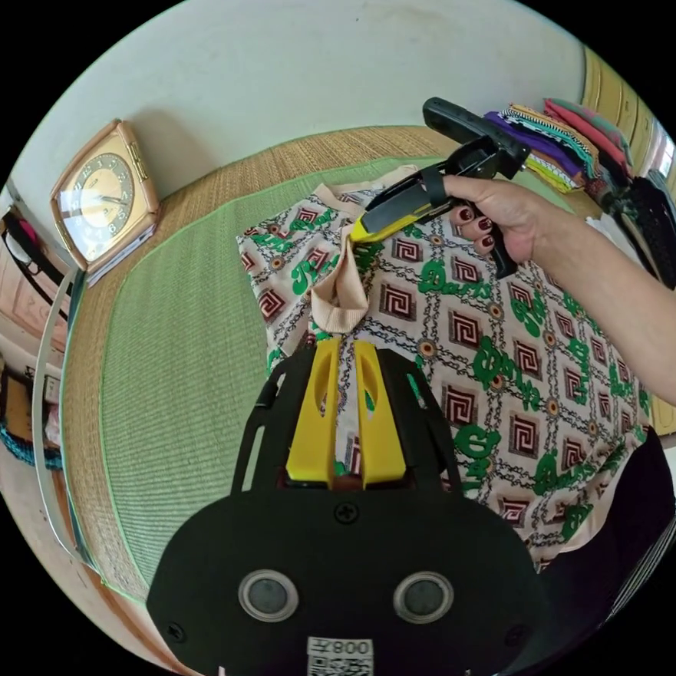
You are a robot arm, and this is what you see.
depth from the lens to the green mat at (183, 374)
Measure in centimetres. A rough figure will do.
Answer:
Roughly 24 centimetres from the viewpoint.
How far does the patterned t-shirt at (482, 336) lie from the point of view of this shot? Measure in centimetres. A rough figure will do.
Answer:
About 21 centimetres.
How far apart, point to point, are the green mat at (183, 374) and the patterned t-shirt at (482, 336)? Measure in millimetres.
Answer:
About 364 millimetres, straight-line.
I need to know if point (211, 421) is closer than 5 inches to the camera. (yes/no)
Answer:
no
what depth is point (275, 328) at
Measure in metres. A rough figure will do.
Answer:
About 0.24 metres.
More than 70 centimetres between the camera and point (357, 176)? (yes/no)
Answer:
no
